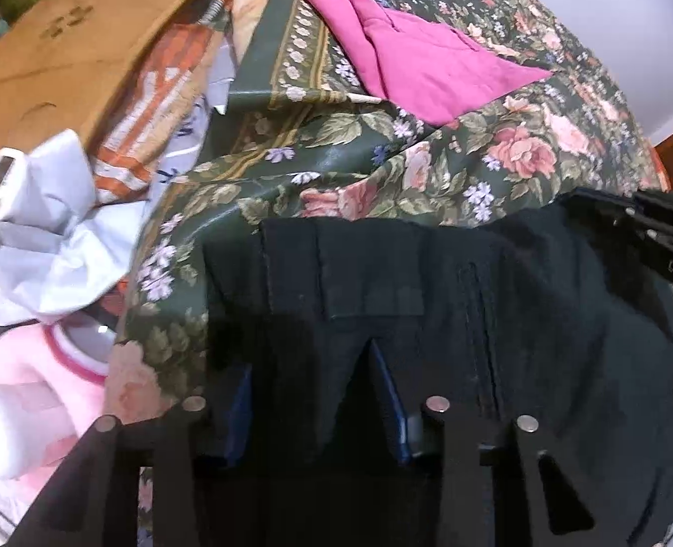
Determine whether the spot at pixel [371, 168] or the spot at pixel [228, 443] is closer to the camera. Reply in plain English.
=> Comparing how far the spot at pixel [371, 168] and the spot at pixel [228, 443] are from the camera, the nearer is the spot at pixel [228, 443].
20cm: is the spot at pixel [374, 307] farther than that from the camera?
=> No
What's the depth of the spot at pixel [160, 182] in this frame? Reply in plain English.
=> The spot at pixel [160, 182] has a depth from the camera of 20cm.
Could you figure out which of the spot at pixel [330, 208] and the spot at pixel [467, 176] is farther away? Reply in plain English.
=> Depth comparison of the spot at pixel [330, 208] and the spot at pixel [467, 176]: the farther is the spot at pixel [467, 176].
